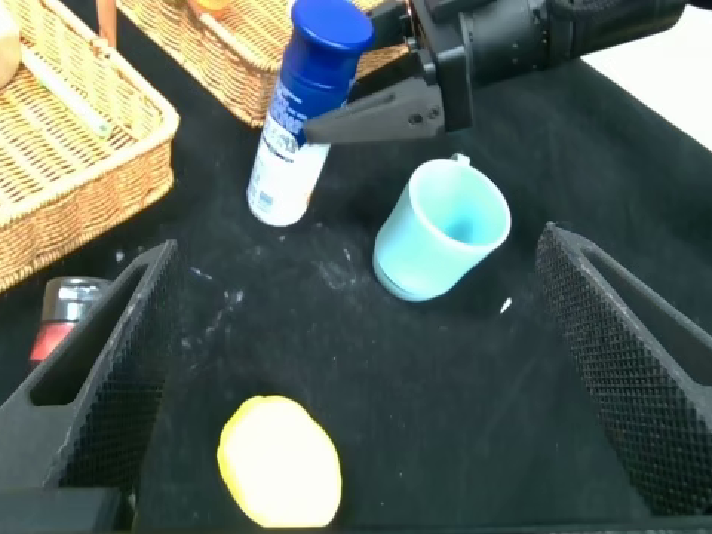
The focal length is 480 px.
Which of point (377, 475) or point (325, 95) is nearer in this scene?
point (325, 95)

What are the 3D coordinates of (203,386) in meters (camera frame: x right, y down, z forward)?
(-0.100, 0.078, 0.308)

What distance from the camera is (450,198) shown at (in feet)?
1.221

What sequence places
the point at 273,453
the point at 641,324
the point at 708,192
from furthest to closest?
the point at 708,192
the point at 273,453
the point at 641,324

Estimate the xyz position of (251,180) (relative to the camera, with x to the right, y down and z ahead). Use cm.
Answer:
(-8.2, -6.8, 37.2)

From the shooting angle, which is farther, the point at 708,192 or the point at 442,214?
the point at 708,192

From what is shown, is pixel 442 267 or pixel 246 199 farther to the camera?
pixel 246 199

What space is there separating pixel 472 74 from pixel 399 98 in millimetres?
47

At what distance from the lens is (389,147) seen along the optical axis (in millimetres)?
495

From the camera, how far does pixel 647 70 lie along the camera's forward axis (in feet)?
2.332

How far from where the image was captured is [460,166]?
360mm

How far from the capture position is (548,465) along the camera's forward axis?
14.34 inches

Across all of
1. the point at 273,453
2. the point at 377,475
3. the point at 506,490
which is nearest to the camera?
the point at 273,453

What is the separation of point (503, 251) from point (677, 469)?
1.293 ft

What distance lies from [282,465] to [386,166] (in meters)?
0.313

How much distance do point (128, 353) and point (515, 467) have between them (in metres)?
0.332

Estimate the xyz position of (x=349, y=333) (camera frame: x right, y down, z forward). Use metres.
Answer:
(-0.006, 0.050, 0.367)

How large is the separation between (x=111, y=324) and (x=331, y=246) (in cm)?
31.0

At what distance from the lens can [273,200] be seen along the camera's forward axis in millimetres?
368

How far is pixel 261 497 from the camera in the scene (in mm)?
244

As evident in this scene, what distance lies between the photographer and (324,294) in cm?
37.7

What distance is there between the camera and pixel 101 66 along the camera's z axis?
1.136ft

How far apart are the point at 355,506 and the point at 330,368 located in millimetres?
91
